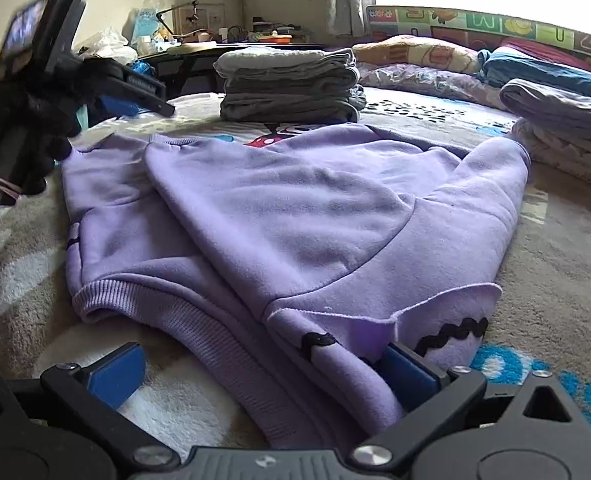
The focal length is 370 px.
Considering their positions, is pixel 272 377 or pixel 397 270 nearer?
pixel 272 377

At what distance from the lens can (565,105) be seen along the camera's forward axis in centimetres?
37.5

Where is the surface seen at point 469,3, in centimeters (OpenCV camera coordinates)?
(86.4, -114.4, 140.3)

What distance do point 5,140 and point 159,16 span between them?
1.902 meters

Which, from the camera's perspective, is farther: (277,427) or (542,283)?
(542,283)

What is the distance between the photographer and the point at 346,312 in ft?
0.488

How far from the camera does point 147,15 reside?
63.04 inches

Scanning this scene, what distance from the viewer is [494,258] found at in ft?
0.641

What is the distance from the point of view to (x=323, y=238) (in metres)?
0.192

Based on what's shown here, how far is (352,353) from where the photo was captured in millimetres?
135

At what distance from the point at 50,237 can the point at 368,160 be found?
0.312 meters

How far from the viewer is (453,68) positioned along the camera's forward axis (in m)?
1.204

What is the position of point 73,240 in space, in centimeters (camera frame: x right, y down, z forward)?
(-15.0, -0.1, 22.2)

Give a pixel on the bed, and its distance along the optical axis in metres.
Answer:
(569, 272), 0.212 metres

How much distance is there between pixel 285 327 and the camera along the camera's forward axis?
0.135 metres

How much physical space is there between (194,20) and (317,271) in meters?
2.151

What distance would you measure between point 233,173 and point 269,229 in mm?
119
